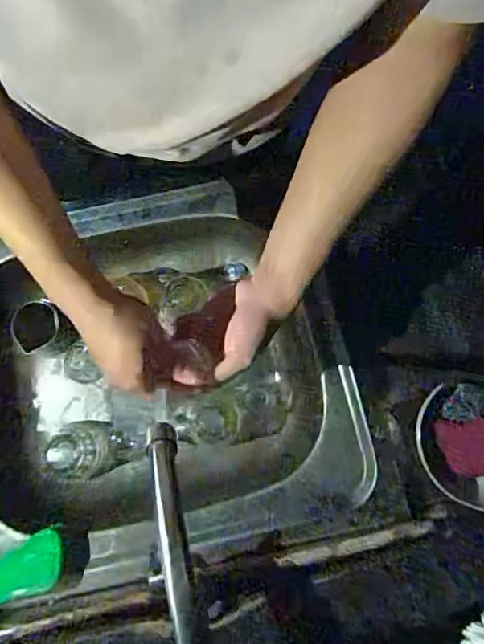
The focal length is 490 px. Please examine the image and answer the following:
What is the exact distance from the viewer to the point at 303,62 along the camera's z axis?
0.966 ft

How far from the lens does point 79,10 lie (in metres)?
0.259

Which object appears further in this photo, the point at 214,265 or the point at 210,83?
the point at 214,265

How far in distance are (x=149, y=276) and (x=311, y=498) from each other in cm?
39.1

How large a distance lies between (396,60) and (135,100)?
7.90 inches

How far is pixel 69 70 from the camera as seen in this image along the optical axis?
308mm

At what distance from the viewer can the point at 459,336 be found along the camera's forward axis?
24.30 inches

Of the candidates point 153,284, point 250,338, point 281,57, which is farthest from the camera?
point 153,284

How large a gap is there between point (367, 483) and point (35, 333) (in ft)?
1.551

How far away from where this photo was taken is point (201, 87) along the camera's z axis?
32.4 cm

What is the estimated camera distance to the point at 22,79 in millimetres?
315

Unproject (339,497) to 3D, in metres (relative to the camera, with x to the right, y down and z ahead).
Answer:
(0.115, 0.207, 0.640)

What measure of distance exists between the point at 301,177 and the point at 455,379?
32.8cm

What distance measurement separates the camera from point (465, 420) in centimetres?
62.0

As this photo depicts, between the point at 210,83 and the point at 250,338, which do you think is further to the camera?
the point at 250,338

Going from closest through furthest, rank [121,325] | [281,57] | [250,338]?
1. [281,57]
2. [121,325]
3. [250,338]

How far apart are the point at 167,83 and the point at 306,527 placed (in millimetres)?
530

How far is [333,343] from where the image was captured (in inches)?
26.08

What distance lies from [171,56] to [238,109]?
0.064 metres

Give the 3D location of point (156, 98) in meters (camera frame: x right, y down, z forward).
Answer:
(-0.062, -0.163, 0.334)

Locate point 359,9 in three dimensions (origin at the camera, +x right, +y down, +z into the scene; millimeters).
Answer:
(64, -170, 249)

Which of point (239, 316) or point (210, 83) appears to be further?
point (239, 316)

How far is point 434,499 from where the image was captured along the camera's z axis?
0.604 metres
